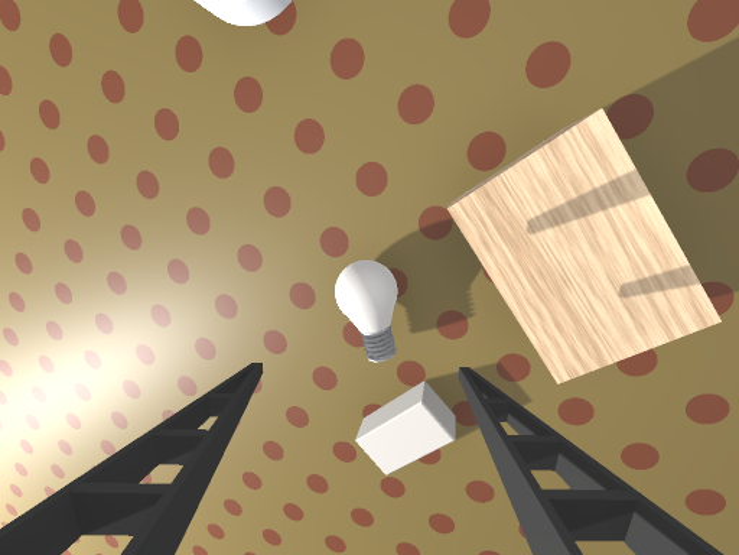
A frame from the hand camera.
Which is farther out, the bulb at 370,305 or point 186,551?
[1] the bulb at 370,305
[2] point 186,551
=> [2] point 186,551
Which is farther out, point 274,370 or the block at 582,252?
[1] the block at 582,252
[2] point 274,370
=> [2] point 274,370
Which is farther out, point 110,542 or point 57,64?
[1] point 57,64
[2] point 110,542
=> [2] point 110,542
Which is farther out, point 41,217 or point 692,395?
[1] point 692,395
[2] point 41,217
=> [2] point 41,217
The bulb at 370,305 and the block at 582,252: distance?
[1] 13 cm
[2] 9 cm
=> [2] 9 cm
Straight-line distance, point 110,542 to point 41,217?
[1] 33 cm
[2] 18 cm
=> [1] 33 cm
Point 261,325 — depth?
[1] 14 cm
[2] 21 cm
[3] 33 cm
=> [2] 21 cm
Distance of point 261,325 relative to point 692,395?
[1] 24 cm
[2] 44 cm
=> [1] 24 cm
